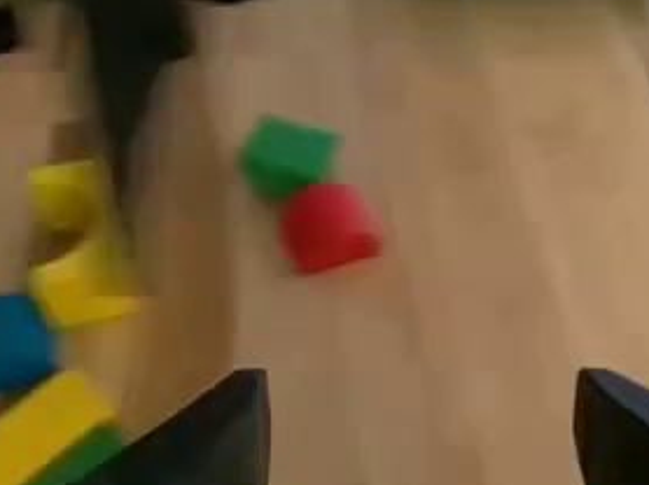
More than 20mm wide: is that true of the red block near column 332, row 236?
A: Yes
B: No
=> A
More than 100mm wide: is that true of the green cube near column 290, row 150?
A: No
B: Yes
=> A
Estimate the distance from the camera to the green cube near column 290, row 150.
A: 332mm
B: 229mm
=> A
